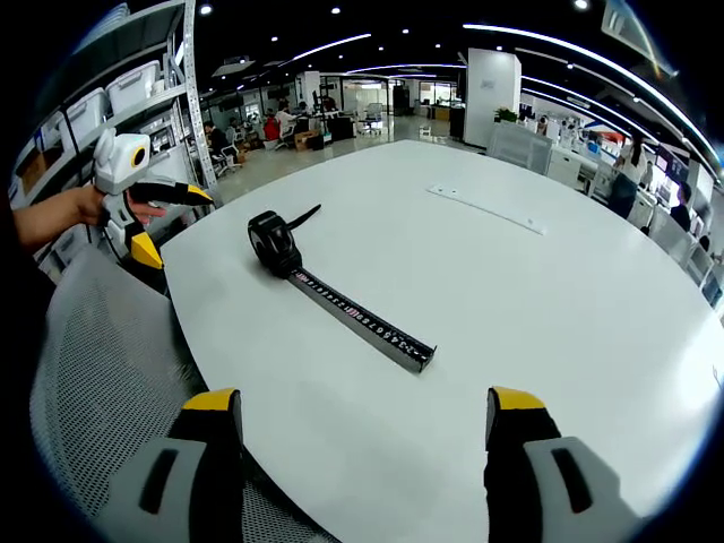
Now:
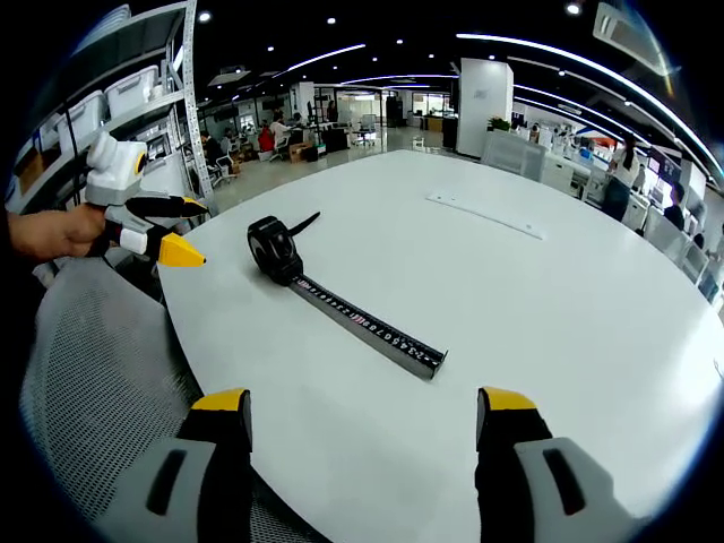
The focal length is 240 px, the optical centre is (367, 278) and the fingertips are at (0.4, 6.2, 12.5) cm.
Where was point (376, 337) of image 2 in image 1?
[368, 331]
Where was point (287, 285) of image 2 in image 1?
[286, 278]
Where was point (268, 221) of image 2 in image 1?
[267, 215]
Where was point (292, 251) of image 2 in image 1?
[291, 245]
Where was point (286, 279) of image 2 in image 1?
[285, 272]
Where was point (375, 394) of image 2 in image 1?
[366, 386]
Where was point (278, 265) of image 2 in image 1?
[277, 258]
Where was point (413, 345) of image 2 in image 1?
[403, 339]
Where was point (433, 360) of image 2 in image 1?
[422, 355]
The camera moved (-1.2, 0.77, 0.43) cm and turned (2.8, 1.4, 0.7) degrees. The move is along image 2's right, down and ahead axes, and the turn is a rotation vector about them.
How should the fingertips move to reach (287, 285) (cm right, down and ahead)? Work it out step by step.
Match in image 1: (286, 278)
Lens distortion: small
Without the rotation = (286, 278) rotated by (-2.8, -1.4, -0.7) degrees = (279, 291)
Disparity in x = 279 - 287 = -8 px, too small to triangulate
Estimated depth ≈ 32.3 cm
Right of the camera ≈ -11.1 cm
Down from the camera ≈ 0.9 cm
Offset = (right, down, depth) - fingertips = (-11.1, 0.9, 32.3) - (0.4, 6.2, 12.5) = (-11.5, -5.3, 19.8) cm
Between the fingers? no
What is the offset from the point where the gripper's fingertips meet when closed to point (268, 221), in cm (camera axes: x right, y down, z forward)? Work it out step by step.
Match in image 1: (267, 215)
Lens distortion: small
Without the rotation = (267, 215) rotated by (-2.8, -1.4, -0.7) degrees = (261, 228)
Disparity in x = 261 - 268 = -7 px, too small to triangulate
Estimated depth ≈ 30.3 cm
Right of the camera ≈ -13.6 cm
Down from the camera ≈ -7.9 cm
Offset = (right, down, depth) - fingertips = (-13.6, -7.9, 30.3) - (0.4, 6.2, 12.5) = (-14.0, -14.1, 17.8) cm
Between the fingers? no
